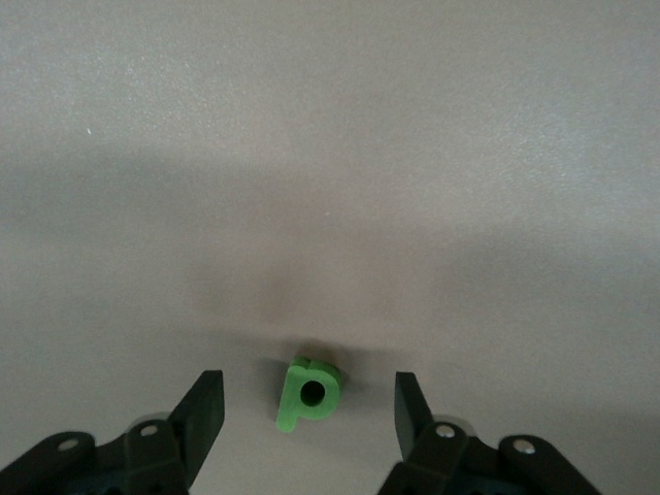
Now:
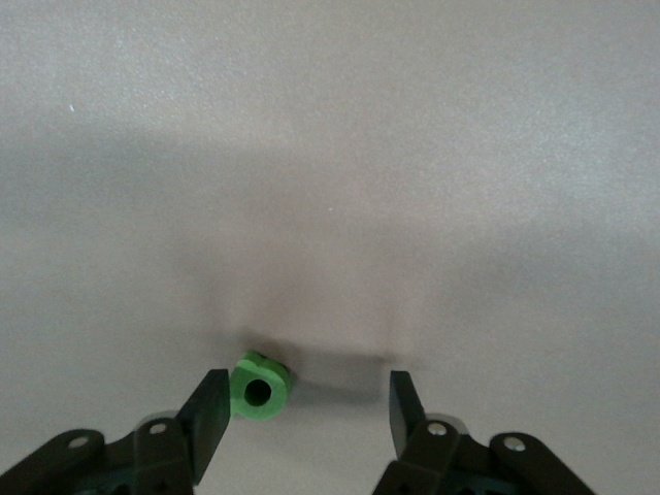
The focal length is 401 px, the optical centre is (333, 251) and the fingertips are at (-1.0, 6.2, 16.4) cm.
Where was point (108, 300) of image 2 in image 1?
[127, 305]
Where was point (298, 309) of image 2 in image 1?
[301, 308]
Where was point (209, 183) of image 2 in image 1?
[215, 193]
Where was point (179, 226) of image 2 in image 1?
[189, 234]
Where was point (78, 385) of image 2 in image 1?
[101, 385]
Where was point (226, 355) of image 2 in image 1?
[234, 354]
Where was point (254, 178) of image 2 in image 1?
[255, 188]
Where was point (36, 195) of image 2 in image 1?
[59, 211]
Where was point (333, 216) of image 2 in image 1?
[330, 219]
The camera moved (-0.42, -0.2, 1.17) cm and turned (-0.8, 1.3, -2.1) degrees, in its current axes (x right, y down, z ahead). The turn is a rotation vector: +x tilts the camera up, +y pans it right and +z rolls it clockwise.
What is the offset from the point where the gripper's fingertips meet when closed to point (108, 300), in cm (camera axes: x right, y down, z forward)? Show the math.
In image 1: (127, 305)
Lens distortion: small
Without the rotation = (127, 305) rotated by (0.8, -1.3, 2.1) degrees = (114, 292)
Shift in y = 292 - 300 = -8 px, too small to triangulate
Depth by eye ≈ 15.8 cm
Right of the camera = (x - centre x) · depth / focal length = (108 - 333) · 15.8 / 401 = -8.9 cm
Down from the camera = (y - centre y) · depth / focal length = (300 - 251) · 15.8 / 401 = 1.9 cm
Offset = (right, down, depth) - fingertips = (-8.9, 1.9, 15.8) - (-1.0, 6.2, 16.4) = (-7.9, -4.3, -0.6) cm
If I closed now, would that point be between the fingertips? no
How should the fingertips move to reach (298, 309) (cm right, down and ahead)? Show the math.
In image 1: (301, 308)
Lens distortion: small
Without the rotation = (301, 308) rotated by (0.8, -1.3, 2.1) degrees = (290, 301)
Shift in x = 290 - 298 = -8 px, too small to triangulate
Depth by eye ≈ 15.7 cm
Right of the camera = (x - centre x) · depth / focal length = (298 - 333) · 15.7 / 401 = -1.4 cm
Down from the camera = (y - centre y) · depth / focal length = (309 - 251) · 15.7 / 401 = 2.3 cm
Offset = (right, down, depth) - fingertips = (-1.4, 2.3, 15.7) - (-1.0, 6.2, 16.4) = (-0.4, -3.9, -0.7) cm
If I closed now, would that point be between the fingertips? no
